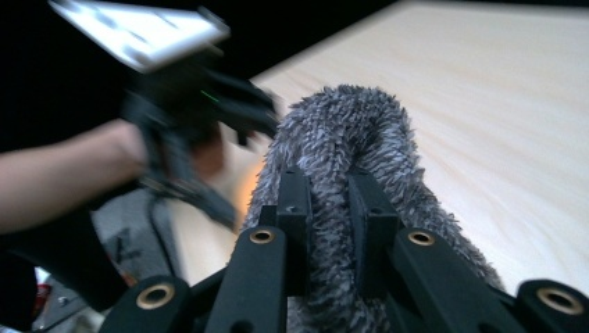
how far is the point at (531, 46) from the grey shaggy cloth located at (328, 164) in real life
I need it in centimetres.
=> Around 44.6 cm.
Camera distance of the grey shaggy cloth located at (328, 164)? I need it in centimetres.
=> Around 9.5 cm.
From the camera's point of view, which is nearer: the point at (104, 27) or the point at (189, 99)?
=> The point at (104, 27).
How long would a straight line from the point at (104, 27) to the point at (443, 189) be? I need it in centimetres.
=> Around 28.2 cm.
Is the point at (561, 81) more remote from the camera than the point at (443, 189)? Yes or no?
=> Yes.
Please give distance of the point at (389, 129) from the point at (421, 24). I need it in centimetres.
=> Around 54.5 cm.
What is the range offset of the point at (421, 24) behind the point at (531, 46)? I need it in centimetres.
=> Around 16.1 cm.
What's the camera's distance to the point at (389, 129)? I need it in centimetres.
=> Around 10.8 cm.
